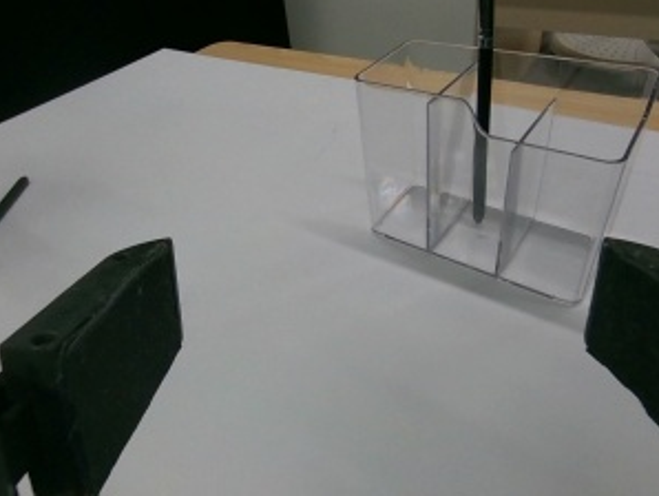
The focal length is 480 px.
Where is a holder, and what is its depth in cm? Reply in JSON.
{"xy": [569, 105], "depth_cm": 24.0}
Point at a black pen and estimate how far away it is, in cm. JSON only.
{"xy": [487, 69], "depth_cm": 24.7}
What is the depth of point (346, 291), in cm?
26.7
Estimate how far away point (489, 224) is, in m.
0.240
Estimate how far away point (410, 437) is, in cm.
19.9
